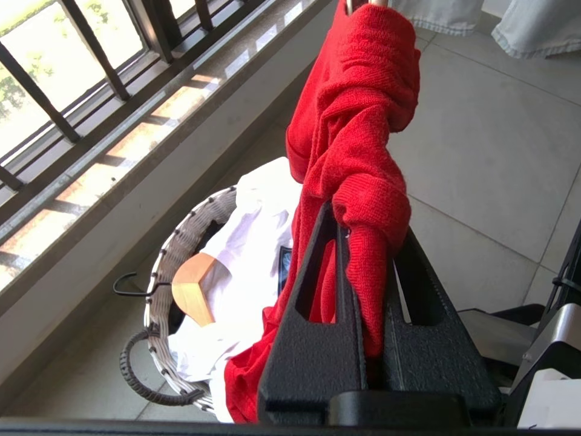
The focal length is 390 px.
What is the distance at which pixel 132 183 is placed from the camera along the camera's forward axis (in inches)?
32.69

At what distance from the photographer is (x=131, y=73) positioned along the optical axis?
86.4cm

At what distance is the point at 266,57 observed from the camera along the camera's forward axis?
3.241ft

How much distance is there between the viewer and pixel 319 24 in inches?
44.44

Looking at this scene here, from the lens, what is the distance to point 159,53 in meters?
0.872

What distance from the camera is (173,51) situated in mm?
893

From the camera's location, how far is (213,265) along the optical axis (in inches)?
25.13

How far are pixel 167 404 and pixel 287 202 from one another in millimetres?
339

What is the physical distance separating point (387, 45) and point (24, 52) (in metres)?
0.765

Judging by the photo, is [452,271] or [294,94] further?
[294,94]

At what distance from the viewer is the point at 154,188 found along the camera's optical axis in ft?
2.985

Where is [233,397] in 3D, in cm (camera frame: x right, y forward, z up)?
(-7.6, 53.1, -24.1)

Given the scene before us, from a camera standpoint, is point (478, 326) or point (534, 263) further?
point (534, 263)

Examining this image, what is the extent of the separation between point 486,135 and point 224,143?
2.507ft

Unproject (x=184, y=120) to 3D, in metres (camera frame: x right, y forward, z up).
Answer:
(-0.226, 0.868, 0.209)

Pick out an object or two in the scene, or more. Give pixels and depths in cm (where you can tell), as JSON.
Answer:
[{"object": "basket", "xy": [190, 224], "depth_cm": 68.6}, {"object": "wooden hanger", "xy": [193, 294]}, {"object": "white printed T-shirt", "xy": [251, 243], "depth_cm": 65.1}]

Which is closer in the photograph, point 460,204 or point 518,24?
point 518,24

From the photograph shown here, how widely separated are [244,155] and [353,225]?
1.096m
